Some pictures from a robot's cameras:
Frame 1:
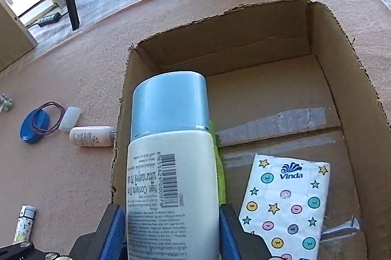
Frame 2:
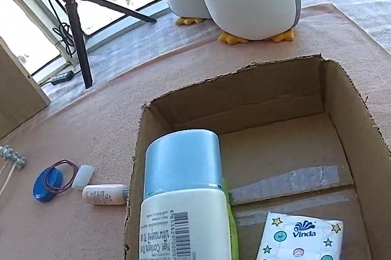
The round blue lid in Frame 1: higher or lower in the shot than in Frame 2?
higher
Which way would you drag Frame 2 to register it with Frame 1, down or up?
up
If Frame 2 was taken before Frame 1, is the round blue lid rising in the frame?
yes
